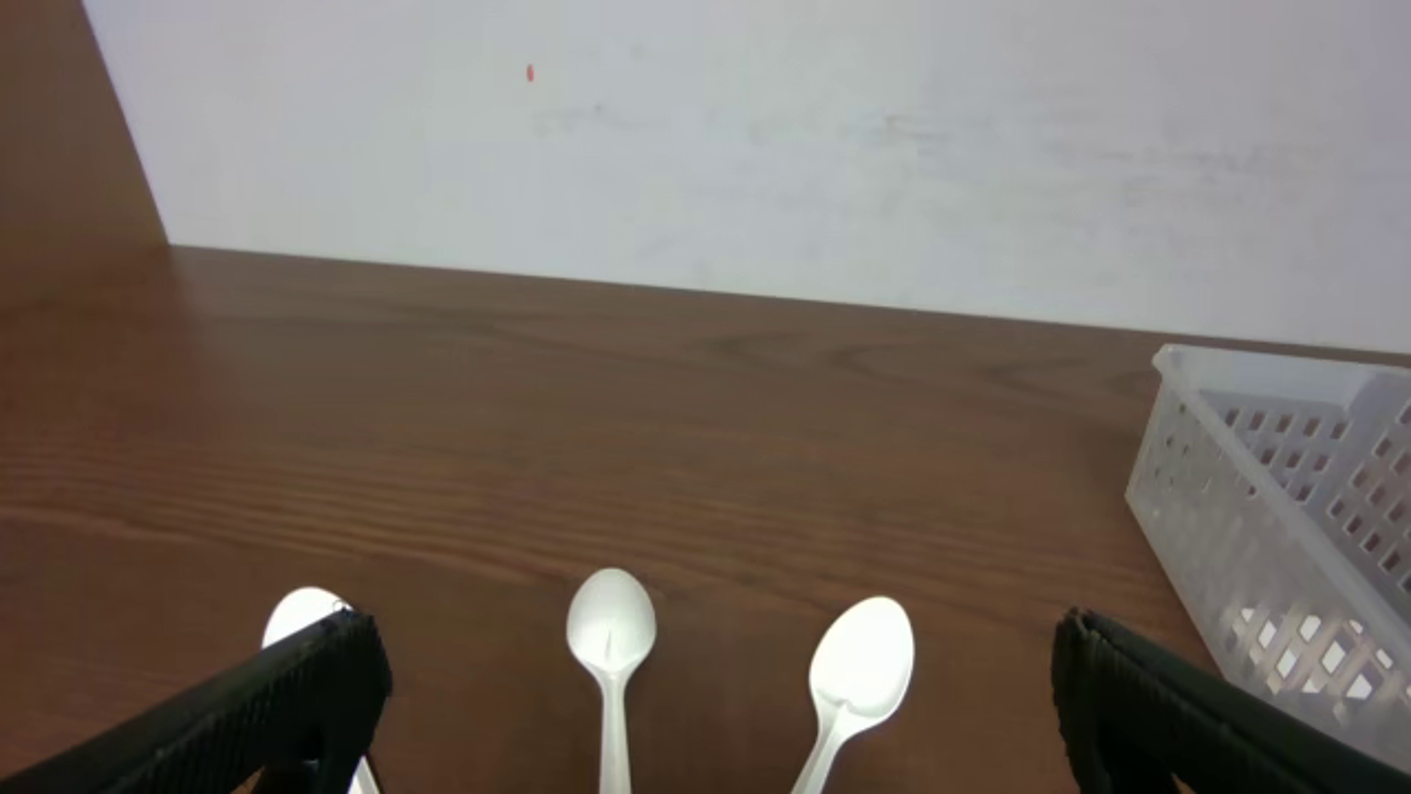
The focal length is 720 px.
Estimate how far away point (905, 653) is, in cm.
28.6
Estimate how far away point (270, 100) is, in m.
0.568
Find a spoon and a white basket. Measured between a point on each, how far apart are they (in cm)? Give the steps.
Spoon: at (860, 673), depth ≈ 27.8 cm
White basket: at (1222, 492), depth ≈ 30.3 cm
Difference across the image ≈ 17.3 cm
Depth difference = 30.3 − 27.8 = 2.5 cm
Distance = √(difference across the image² + depth difference²) = √(17.3² + 2.5²) = 17.5 cm
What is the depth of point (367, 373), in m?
0.471
